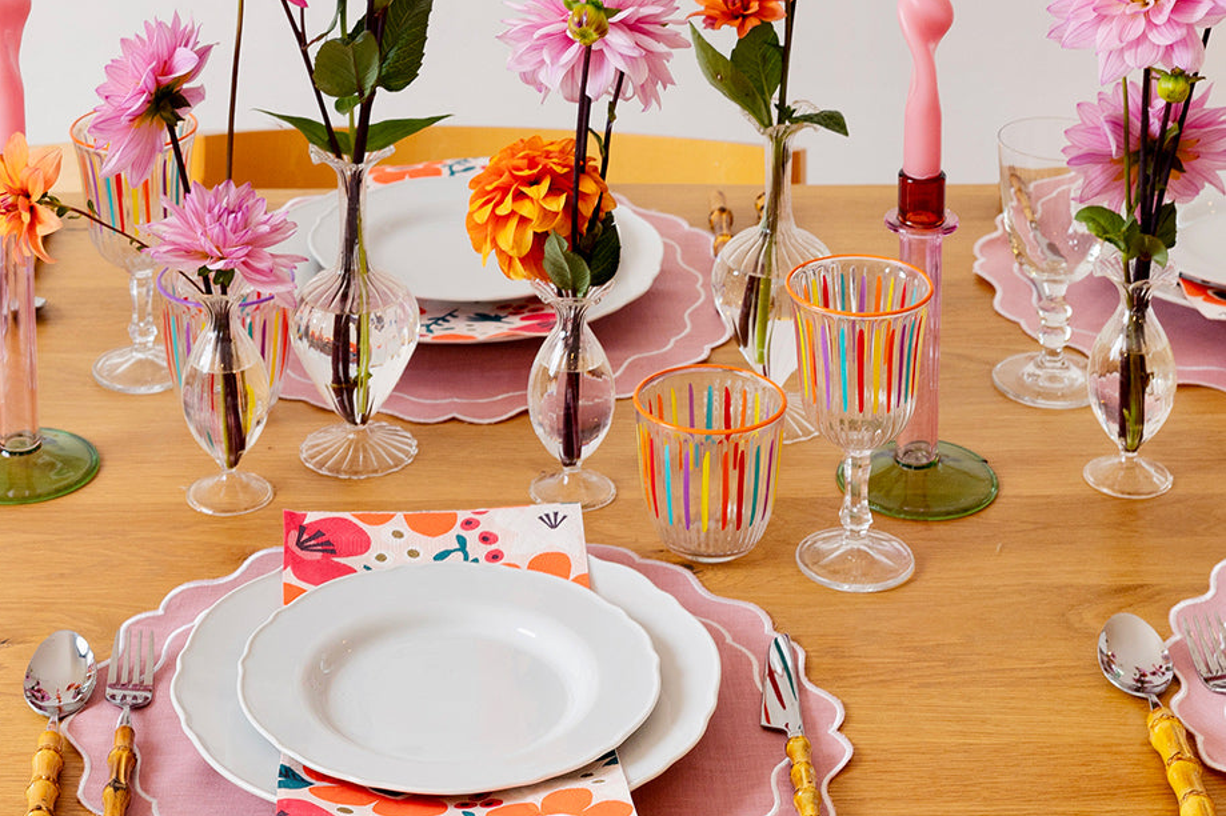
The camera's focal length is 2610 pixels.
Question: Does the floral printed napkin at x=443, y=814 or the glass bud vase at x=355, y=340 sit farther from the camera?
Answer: the glass bud vase

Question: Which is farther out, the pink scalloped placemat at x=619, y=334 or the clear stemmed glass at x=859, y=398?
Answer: the pink scalloped placemat

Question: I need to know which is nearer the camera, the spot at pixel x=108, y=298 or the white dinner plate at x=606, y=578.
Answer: the white dinner plate at x=606, y=578

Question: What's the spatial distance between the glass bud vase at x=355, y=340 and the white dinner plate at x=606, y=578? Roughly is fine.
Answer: 0.2 m

